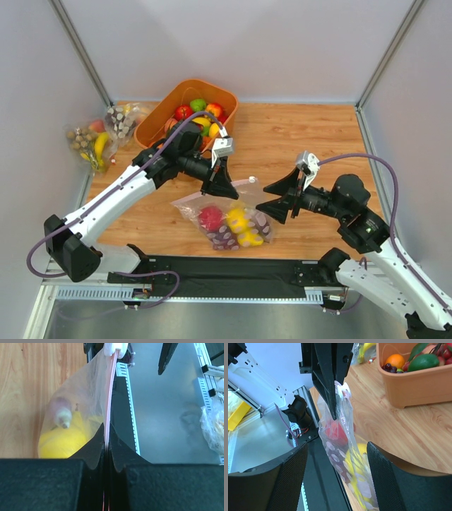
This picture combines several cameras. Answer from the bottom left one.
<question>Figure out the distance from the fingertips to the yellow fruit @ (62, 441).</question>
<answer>Roughly 0.114 metres.</answer>
